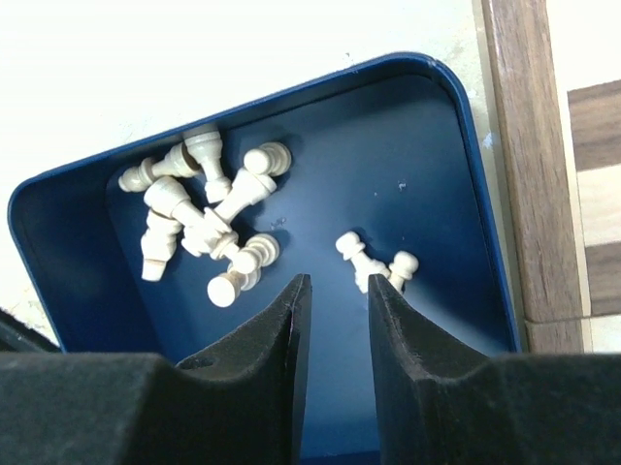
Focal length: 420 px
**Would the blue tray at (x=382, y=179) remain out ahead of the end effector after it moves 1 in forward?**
yes

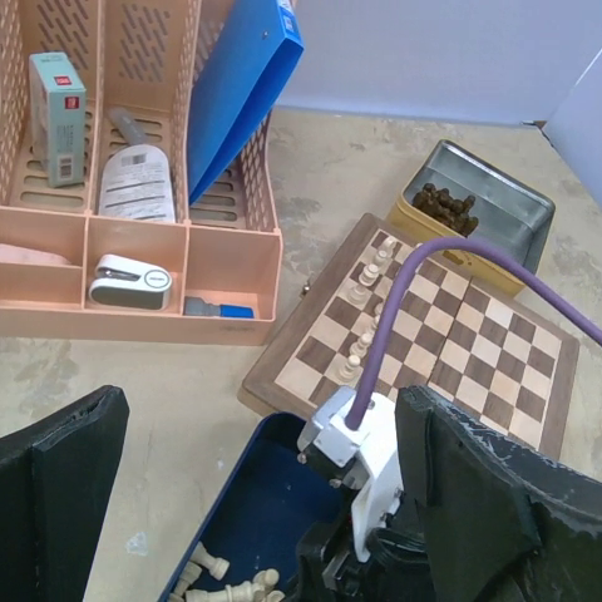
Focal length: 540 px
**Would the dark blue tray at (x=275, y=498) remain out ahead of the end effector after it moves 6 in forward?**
no

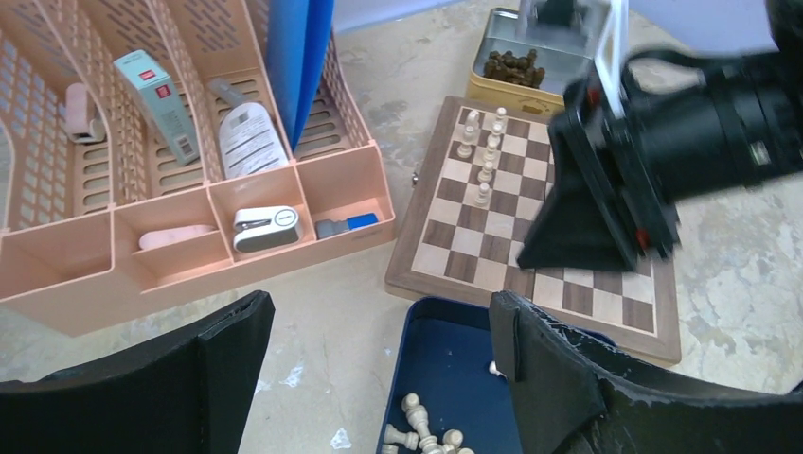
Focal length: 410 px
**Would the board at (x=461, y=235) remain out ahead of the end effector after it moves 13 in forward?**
no

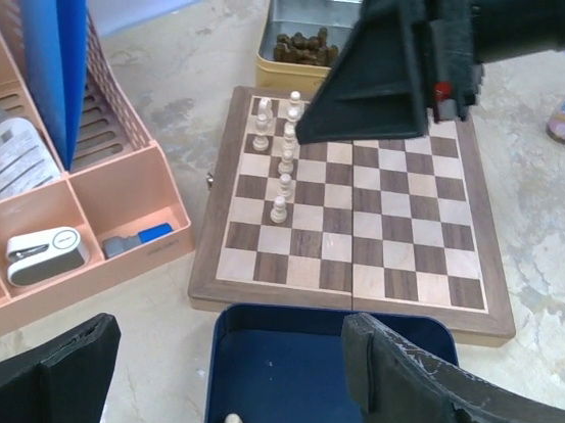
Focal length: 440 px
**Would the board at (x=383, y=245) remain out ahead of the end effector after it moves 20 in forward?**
no

